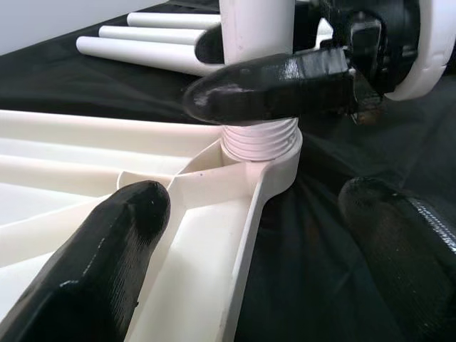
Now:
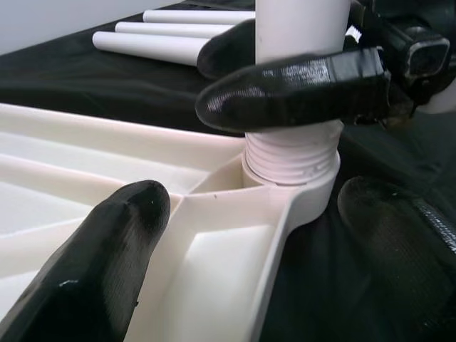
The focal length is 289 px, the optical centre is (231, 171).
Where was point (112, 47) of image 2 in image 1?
[96, 51]
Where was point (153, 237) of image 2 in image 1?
on the gripper
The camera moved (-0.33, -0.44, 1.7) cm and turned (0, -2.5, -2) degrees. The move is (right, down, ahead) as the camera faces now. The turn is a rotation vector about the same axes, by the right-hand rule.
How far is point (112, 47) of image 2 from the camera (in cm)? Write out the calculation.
Same point in image 1: (96, 51)
Lens distortion: small
With the camera's turn undone = (96, 51) rotated by (0, 2.5, 2) degrees = (115, 49)
Parallax in x = 115 - 112 = 3 px, too small to triangulate
Depth ~ 36.7 cm
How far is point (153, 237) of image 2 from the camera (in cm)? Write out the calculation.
Same point in image 1: it moves with the camera, so can't triangulate
Depth ~ 8.8 cm
